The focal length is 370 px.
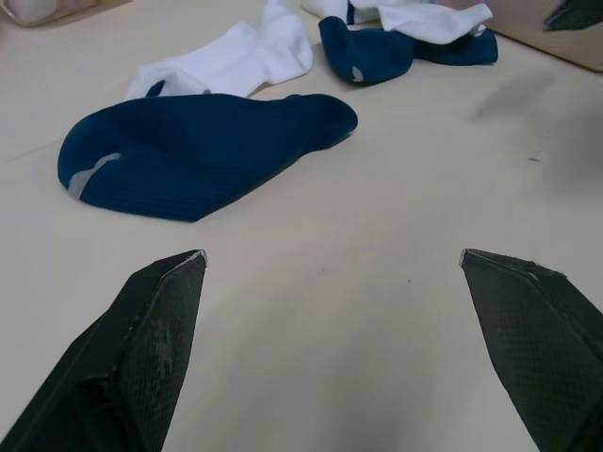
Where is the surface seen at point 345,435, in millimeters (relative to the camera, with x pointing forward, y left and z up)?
(137, -16, -78)

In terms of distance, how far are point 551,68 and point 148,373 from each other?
0.424 meters

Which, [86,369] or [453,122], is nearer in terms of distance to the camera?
[86,369]

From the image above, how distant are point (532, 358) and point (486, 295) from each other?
19 millimetres

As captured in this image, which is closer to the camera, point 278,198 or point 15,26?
point 278,198

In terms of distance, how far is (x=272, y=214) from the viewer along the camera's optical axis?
212 mm

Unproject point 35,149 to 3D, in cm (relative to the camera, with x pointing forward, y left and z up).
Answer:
(23.6, 17.0, 4.9)

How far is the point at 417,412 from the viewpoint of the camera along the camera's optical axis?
0.429 ft

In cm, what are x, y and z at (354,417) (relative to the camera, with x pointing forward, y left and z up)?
(14.0, -2.0, -7.3)

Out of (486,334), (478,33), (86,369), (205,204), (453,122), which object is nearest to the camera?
(86,369)

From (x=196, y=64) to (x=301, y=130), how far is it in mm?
128

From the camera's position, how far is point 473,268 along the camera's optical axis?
9.3 cm

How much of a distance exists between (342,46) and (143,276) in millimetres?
291

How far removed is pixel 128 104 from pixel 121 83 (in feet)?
0.266

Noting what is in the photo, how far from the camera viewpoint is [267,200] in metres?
0.220

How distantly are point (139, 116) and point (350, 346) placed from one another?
182 mm

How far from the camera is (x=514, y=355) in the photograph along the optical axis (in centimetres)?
7.7

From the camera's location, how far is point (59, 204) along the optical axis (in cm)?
20.8

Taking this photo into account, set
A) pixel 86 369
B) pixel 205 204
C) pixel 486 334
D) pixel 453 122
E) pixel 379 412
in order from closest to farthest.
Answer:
pixel 86 369, pixel 486 334, pixel 379 412, pixel 205 204, pixel 453 122

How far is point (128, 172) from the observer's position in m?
0.217

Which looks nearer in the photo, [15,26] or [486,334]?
[486,334]

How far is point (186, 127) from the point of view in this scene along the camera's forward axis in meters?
0.220

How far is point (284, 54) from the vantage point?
318mm
